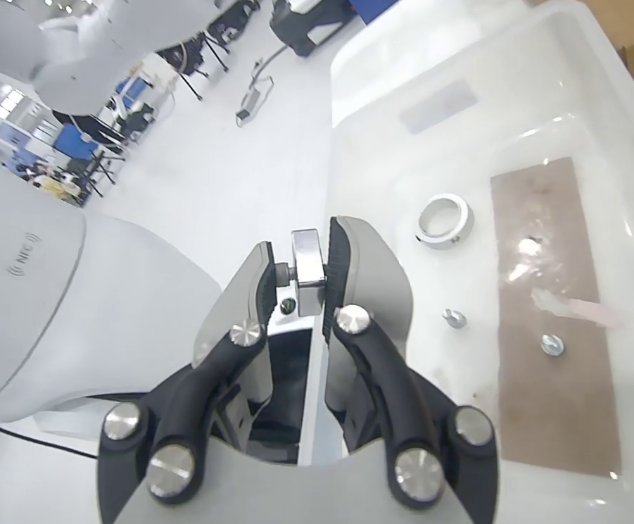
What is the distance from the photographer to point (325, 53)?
219.0cm

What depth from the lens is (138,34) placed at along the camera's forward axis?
1.304 ft

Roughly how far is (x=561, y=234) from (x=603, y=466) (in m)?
0.15

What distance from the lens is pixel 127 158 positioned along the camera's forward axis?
3890 mm

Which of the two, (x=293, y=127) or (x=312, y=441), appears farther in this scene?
(x=293, y=127)

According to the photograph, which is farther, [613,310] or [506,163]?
[506,163]

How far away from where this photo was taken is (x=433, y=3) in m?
0.46

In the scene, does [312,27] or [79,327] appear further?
[312,27]

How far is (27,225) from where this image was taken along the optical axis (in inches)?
10.19

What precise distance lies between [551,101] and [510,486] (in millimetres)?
279

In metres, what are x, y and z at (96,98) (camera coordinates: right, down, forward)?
(-0.327, -0.246, 0.463)

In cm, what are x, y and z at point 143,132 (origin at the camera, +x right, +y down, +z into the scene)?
(-210.1, -160.6, 392.9)

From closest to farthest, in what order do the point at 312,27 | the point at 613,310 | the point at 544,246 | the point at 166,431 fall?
the point at 166,431
the point at 613,310
the point at 544,246
the point at 312,27

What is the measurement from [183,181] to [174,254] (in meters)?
2.49

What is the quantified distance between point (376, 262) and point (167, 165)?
334.6cm

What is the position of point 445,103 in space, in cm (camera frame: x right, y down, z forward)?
(10.9, -13.2, 28.2)

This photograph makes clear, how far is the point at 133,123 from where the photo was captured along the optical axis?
3786 millimetres

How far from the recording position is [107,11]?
37.1 cm

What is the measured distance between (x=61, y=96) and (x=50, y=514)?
7.831 feet

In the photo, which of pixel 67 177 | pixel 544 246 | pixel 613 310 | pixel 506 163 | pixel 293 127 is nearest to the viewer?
pixel 613 310

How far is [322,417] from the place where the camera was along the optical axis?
0.721ft

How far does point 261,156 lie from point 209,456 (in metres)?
2.14

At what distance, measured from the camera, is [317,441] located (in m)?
0.21
